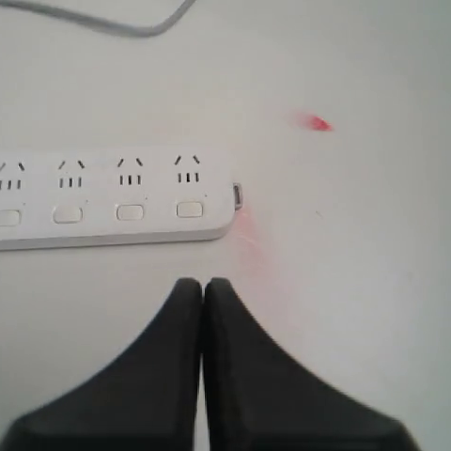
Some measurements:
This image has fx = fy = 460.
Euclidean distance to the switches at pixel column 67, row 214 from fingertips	22.5 centimetres
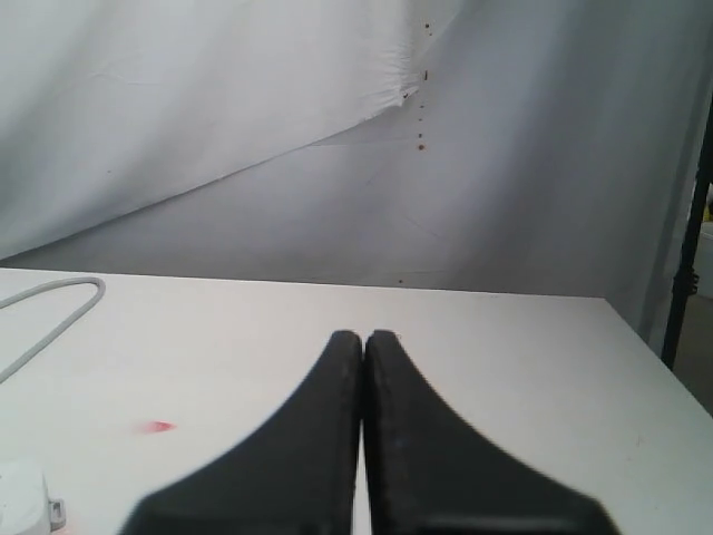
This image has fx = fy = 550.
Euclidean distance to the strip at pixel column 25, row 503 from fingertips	31.0 centimetres
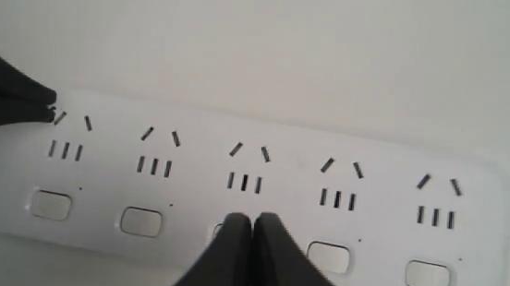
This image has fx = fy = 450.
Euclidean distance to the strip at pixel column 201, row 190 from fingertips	9.4 centimetres
